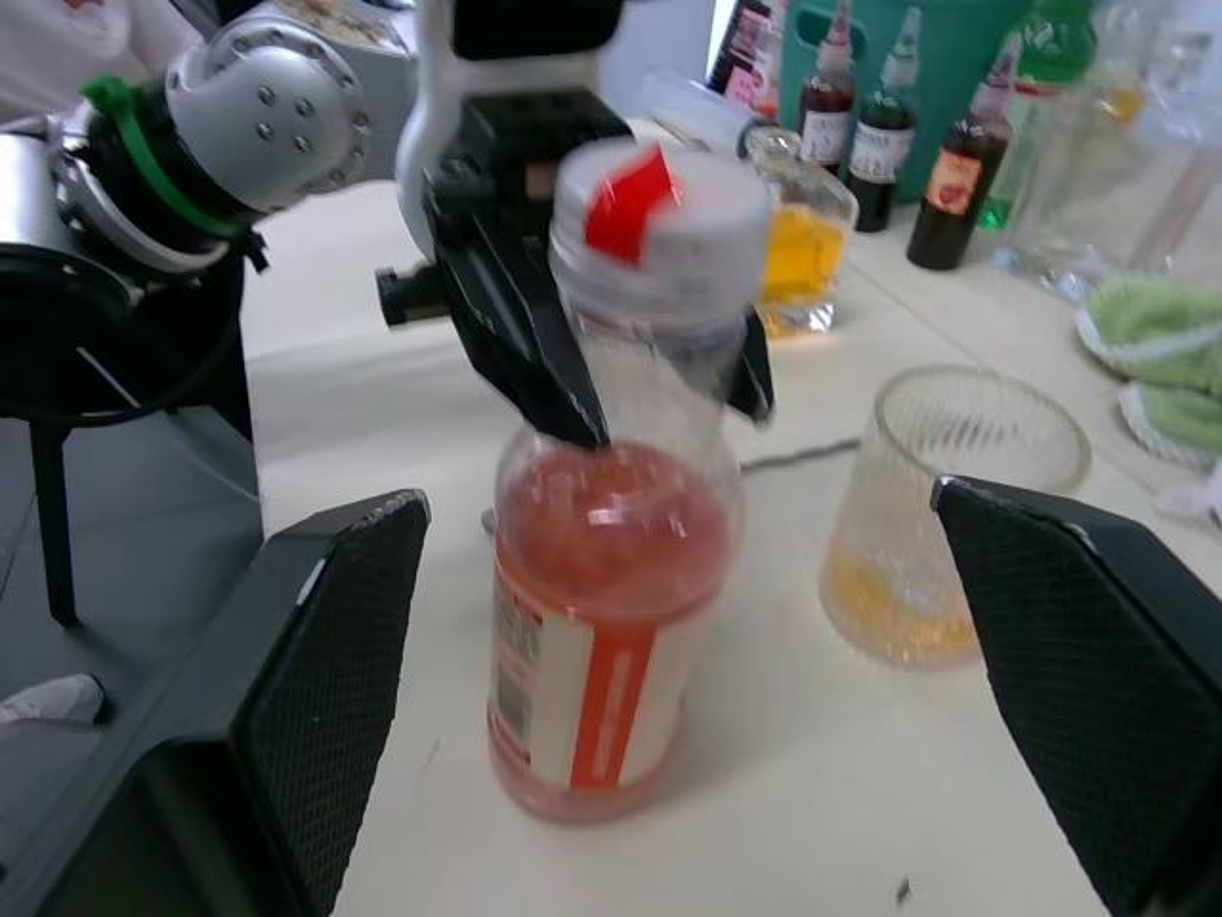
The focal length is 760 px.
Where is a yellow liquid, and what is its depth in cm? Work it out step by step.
Position in the image: (804, 247)
Endpoints: (791, 334), (811, 212)
Apparent size = √((811 - 791)² + (334 - 212)²) = 124 px
Physical size ≈ 7.1 cm
Distance from the camera = focal length · physical size / apparent size = 760 · 7.1 / 124 = 43.5 cm
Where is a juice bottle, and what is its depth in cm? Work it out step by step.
Position in the image: (617, 535)
Endpoints: (498, 471), (740, 494)
Apparent size = √((740 - 498)² + (494 - 471)²) = 243 px
Physical size ≈ 5.6 cm
Distance from the camera = focal length · physical size / apparent size = 760 · 5.6 / 243 = 17.5 cm
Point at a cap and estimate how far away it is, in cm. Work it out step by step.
Position in the image: (694, 268)
Endpoints: (551, 221), (766, 247)
Apparent size = √((766 - 551)² + (247 - 221)²) = 217 px
Physical size ≈ 3.5 cm
Distance from the camera = focal length · physical size / apparent size = 760 · 3.5 / 217 = 12.3 cm
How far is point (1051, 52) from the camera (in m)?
0.490
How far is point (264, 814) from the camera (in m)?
0.060
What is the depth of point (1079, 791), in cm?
7.4
